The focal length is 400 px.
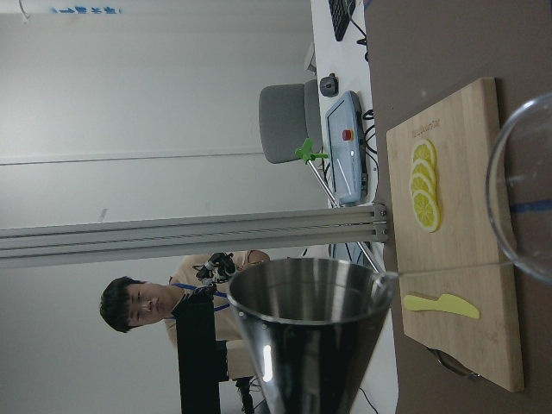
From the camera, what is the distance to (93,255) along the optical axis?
63.4 cm

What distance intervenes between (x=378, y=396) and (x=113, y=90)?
7.774 ft

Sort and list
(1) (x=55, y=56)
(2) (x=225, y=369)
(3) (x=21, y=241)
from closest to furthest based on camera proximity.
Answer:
(3) (x=21, y=241) < (2) (x=225, y=369) < (1) (x=55, y=56)

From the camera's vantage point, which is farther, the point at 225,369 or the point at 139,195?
the point at 139,195

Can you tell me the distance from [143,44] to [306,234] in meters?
2.433

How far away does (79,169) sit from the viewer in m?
2.508

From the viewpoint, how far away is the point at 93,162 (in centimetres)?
252.3

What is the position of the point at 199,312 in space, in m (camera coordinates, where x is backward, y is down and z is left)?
(-1.258, 0.324, 0.241)

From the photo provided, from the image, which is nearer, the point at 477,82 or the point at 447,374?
the point at 477,82

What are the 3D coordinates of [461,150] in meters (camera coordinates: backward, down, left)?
(-0.465, -0.068, -0.214)

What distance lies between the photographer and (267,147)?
6.854 ft

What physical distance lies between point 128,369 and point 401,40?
97.18 inches

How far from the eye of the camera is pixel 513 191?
1.345 feet

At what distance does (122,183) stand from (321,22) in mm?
1683

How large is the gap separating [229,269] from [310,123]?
1.081 m

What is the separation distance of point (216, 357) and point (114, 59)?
7.035ft

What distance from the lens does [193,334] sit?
4.088 feet

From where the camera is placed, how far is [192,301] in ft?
4.132

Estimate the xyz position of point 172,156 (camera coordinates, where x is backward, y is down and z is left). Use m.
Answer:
(-2.597, -0.341, 0.676)

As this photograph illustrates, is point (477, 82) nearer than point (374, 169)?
Yes

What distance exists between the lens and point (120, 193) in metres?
2.528

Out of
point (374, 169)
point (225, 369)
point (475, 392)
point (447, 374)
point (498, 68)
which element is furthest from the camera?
point (225, 369)

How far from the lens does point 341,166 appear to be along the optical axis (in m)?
1.174
